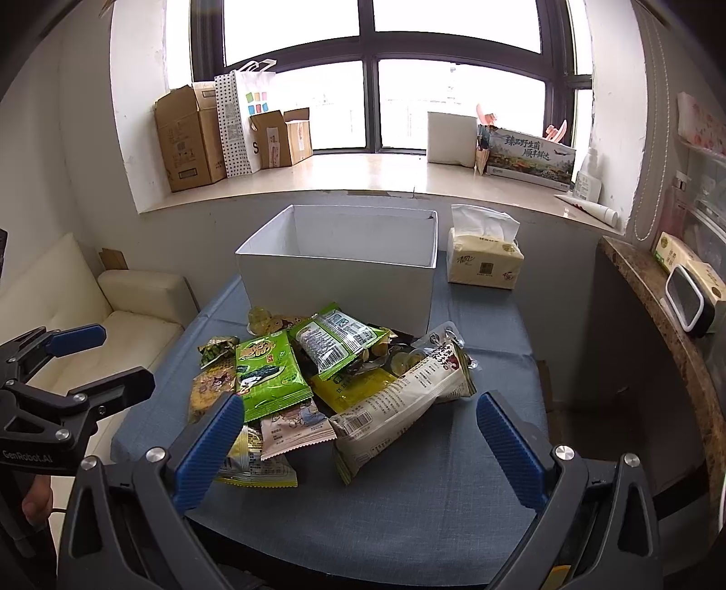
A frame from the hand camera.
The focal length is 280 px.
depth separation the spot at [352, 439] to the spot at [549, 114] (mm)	420
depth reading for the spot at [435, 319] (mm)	428
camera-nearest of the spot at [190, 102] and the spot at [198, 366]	spot at [198, 366]
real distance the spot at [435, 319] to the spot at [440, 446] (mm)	208
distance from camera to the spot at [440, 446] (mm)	275
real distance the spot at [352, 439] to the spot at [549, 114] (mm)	1218
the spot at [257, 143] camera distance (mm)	800
